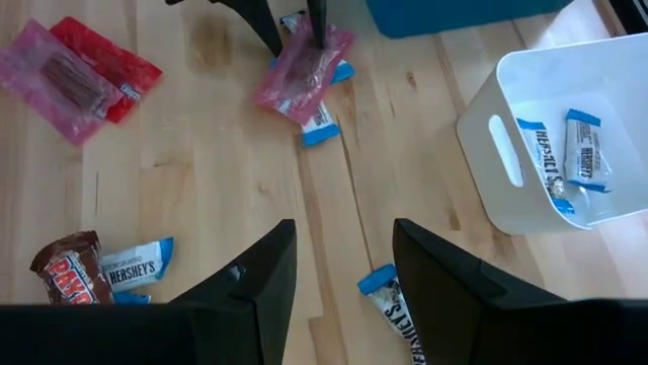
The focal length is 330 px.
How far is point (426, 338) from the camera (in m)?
0.08
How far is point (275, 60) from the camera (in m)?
0.32
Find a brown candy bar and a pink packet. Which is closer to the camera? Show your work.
Brown candy bar: pixel (66, 262), depth ≈ 21.8 cm
Pink packet: pixel (48, 76), depth ≈ 28.4 cm
Comparison: 21.8 < 28.4
Closer to the camera: brown candy bar
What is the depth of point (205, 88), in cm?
30.5
